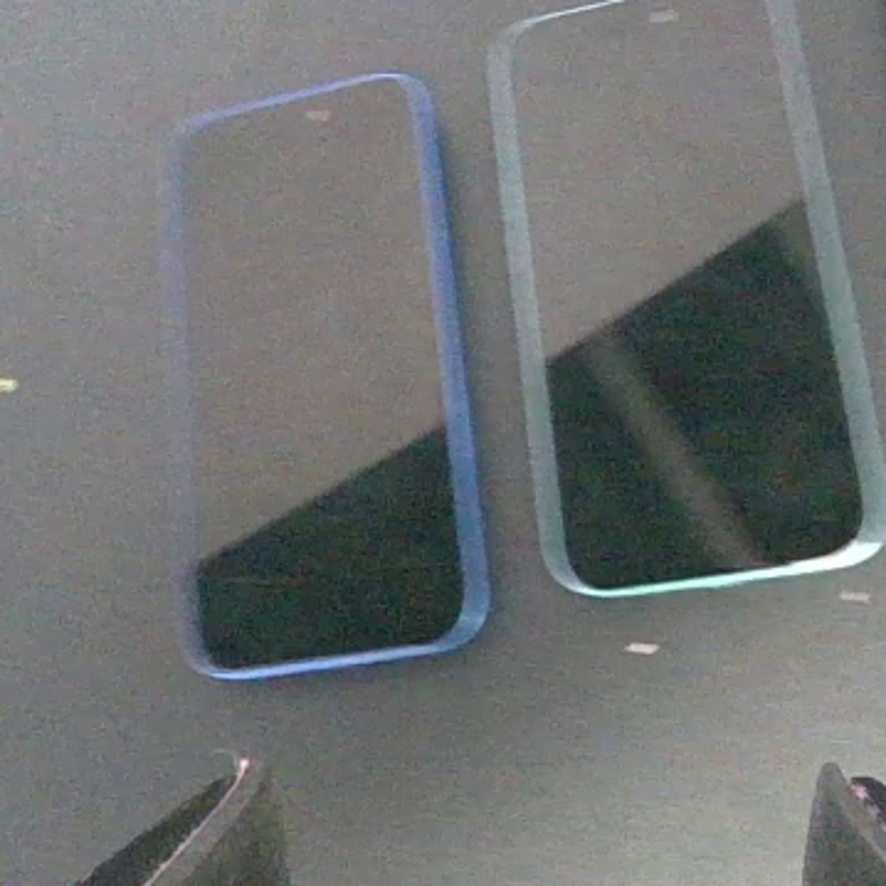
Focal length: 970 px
1. If I add a logo on one half, which half makes it overlap the pale-green-rimmed phone located at 684,292, right or left?
right
2. Which of the two gets the smaller horizontal pixel coordinate, the blue-rimmed phone located at 327,376 or the pale-green-rimmed phone located at 684,292?
the blue-rimmed phone
3. Suppose the blue-rimmed phone located at 327,376 was the goal and the gripper had been traveling to the left as the camera sees it. Has it stopped short or overshot?
stopped short
